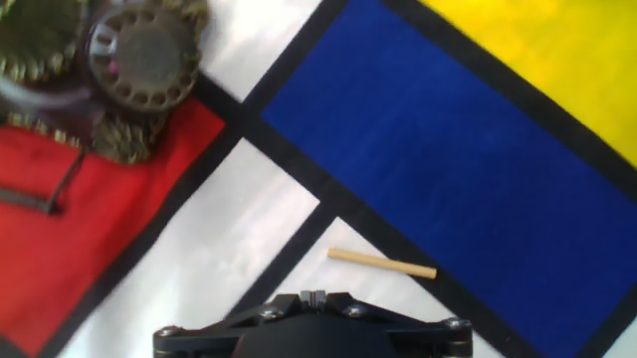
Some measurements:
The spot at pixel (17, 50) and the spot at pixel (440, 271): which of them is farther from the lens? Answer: the spot at pixel (440, 271)
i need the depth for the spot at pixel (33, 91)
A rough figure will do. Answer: 35 centimeters
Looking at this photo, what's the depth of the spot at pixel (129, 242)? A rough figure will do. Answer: 43 centimeters
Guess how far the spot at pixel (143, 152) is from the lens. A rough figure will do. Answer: 41 centimeters
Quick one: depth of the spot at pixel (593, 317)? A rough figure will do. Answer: 41 centimeters
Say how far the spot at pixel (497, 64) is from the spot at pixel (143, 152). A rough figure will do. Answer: 34 centimeters
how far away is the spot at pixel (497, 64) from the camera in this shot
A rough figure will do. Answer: 43 centimeters
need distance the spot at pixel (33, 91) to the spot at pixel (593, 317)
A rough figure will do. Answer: 52 centimeters
